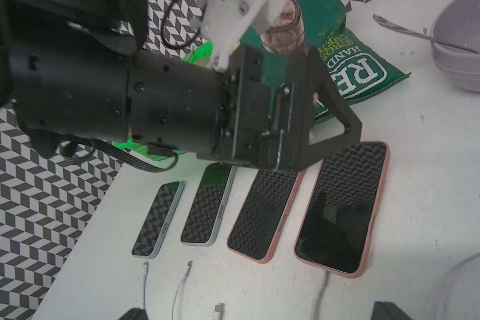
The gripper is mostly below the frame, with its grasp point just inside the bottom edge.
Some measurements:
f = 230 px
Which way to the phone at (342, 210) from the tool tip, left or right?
Right.
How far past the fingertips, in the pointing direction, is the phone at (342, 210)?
13.6 centimeters.
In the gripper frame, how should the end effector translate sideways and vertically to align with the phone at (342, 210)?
10.7 centimeters to the right, 4.3 centimeters down.
